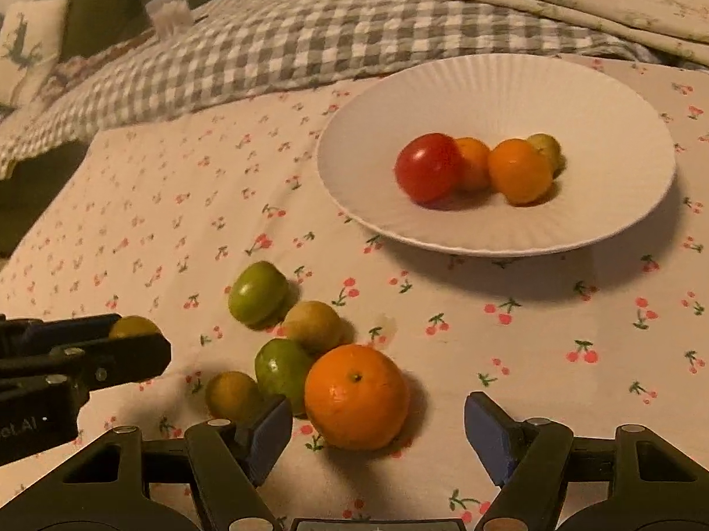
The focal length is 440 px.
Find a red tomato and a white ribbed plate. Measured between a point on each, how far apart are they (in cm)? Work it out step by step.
Red tomato: at (428, 167), depth ≈ 21.6 cm
White ribbed plate: at (616, 143), depth ≈ 22.3 cm
Gap across the image ≈ 12.0 cm
Depth gap = 22.3 − 21.6 = 0.7 cm
Distance = √(gap across the image² + depth gap²) = √(12.0² + 0.7²) = 12.0 cm
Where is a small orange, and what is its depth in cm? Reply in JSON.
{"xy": [473, 151], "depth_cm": 23.3}
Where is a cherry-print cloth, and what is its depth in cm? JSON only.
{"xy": [699, 327], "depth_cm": 16.6}
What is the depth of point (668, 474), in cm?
6.7
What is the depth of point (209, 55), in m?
0.434
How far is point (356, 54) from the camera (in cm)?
37.7
